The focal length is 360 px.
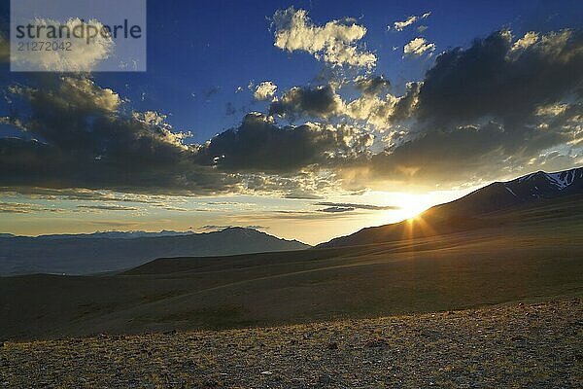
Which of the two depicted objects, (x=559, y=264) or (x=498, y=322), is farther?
(x=559, y=264)

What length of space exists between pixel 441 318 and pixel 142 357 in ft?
57.3

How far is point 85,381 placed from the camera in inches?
532

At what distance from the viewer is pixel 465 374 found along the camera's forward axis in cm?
1258

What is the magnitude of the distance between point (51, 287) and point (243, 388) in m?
67.9

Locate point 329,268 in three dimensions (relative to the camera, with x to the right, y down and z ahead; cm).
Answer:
(576, 1116, 5378)

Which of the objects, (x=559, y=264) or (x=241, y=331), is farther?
(x=559, y=264)

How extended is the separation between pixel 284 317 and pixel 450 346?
1645 cm

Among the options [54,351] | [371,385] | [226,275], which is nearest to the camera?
[371,385]

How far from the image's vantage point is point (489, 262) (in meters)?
46.9

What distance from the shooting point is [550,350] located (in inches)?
565

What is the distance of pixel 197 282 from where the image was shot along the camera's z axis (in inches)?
2419

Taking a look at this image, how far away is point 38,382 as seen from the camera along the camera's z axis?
13.6 metres

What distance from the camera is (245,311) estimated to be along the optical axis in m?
34.0

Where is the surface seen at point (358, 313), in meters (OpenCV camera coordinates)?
(5.46, 9.76, 29.38)

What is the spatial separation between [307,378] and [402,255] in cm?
5885

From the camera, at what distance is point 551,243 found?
62.1 m

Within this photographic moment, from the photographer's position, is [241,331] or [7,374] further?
[241,331]

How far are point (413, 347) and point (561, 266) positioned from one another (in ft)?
111

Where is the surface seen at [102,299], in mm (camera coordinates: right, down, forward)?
(-28910, 15979, 54812)

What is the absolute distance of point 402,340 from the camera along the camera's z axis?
1745 cm

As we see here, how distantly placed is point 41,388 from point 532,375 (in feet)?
56.5

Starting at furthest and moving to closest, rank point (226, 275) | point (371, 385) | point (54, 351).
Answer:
point (226, 275), point (54, 351), point (371, 385)
